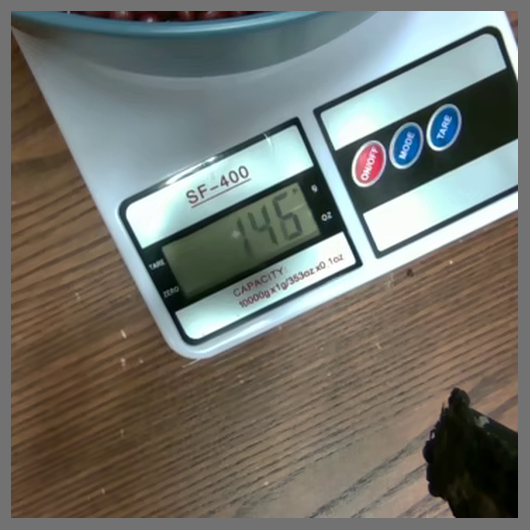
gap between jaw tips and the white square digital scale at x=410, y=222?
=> roughly 104 millimeters
